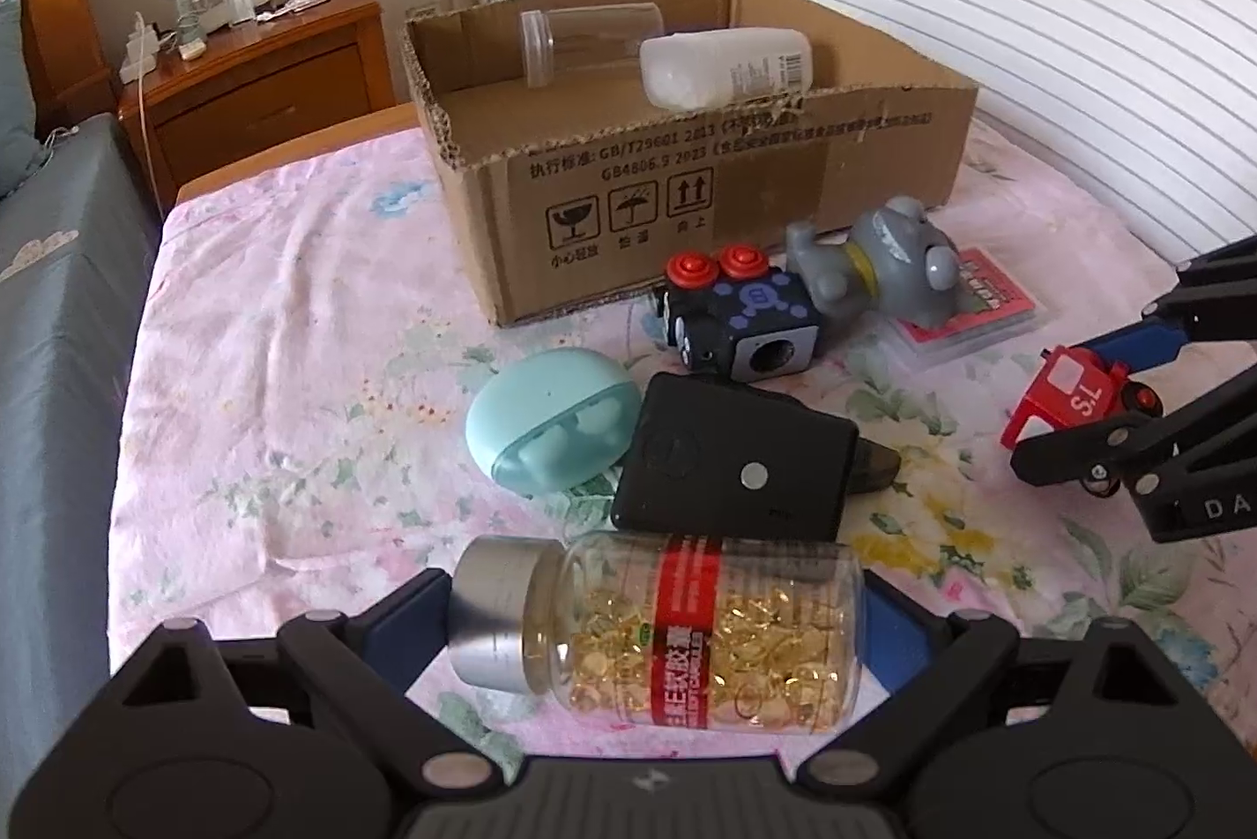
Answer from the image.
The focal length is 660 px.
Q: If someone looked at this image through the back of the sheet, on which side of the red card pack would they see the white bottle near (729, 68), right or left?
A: right
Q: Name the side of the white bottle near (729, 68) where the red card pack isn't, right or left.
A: left
